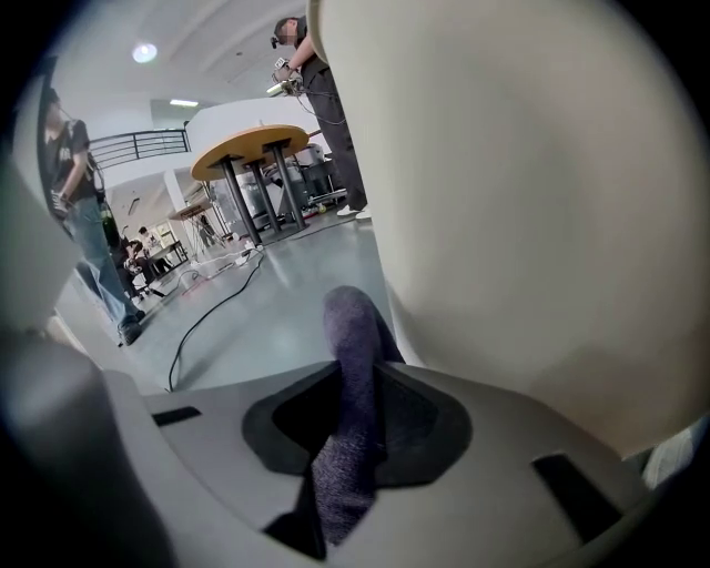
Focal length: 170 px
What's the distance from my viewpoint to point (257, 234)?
The z-distance from the camera to point (257, 234) is 1.234 metres.
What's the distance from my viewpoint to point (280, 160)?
The z-distance from the camera to point (280, 160) is 1.086 metres.
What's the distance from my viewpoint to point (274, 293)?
The z-distance from the camera to point (274, 293) is 0.490 metres.
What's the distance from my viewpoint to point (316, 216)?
The z-distance from the camera to point (316, 216) is 1.773 metres.
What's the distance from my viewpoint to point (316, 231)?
The z-distance from the camera to point (316, 231) is 1.095 metres.
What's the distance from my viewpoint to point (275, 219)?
The z-distance from the camera to point (275, 219) is 1.553 metres.
